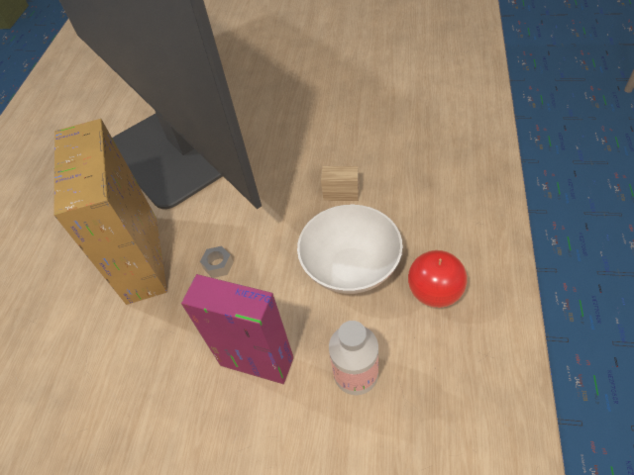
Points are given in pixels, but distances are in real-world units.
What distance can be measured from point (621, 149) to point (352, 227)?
1586 millimetres

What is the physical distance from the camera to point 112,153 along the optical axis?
666mm

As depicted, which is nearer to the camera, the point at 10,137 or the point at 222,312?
the point at 222,312

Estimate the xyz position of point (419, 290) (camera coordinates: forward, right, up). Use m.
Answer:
(0.654, 0.128, -0.066)

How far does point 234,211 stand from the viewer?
0.822m

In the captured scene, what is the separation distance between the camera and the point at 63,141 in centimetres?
64.4

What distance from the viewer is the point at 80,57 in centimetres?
111.7

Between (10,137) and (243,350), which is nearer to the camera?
(243,350)

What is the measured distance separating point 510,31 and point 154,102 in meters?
2.083

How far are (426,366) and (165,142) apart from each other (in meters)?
0.583

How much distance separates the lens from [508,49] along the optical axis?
2.300 m

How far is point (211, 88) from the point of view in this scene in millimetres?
547

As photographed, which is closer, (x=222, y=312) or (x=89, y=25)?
(x=222, y=312)

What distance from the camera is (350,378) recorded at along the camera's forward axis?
58.9cm

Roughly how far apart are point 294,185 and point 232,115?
294 mm

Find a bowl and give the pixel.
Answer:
(350, 248)

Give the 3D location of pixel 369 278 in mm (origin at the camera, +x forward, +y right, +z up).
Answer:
(720, 72, -57)

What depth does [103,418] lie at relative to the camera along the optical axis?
644 millimetres
